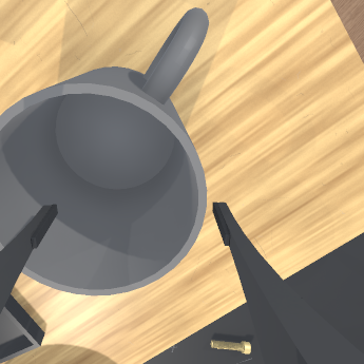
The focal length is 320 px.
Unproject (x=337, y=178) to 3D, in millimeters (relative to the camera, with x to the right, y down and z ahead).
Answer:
(105, -2, 232)

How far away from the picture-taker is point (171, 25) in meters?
0.184

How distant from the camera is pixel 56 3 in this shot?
172 millimetres

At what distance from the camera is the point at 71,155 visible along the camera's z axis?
202mm

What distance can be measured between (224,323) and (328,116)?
181 millimetres

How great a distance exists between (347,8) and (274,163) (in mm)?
963

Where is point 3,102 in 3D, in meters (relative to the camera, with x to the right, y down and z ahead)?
(-0.110, -0.049, 0.189)

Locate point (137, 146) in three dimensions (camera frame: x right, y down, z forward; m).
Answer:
(-0.028, -0.023, 0.204)

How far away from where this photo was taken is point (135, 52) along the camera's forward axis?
0.187 m

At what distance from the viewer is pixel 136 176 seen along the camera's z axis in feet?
0.696

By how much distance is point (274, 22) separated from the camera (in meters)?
0.190

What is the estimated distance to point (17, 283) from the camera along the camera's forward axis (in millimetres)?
240

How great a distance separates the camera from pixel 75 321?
0.849 feet

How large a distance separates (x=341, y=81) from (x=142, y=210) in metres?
0.144

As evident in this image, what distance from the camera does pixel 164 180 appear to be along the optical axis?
190mm
